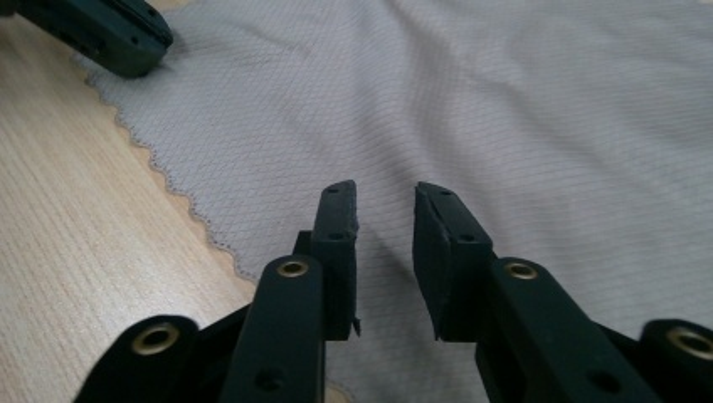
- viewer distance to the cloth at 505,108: 15.1 centimetres
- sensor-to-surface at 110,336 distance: 11.2 centimetres
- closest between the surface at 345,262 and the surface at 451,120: The surface at 345,262
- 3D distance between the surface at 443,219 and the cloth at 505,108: 9.0 centimetres
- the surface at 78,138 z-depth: 14.4 centimetres
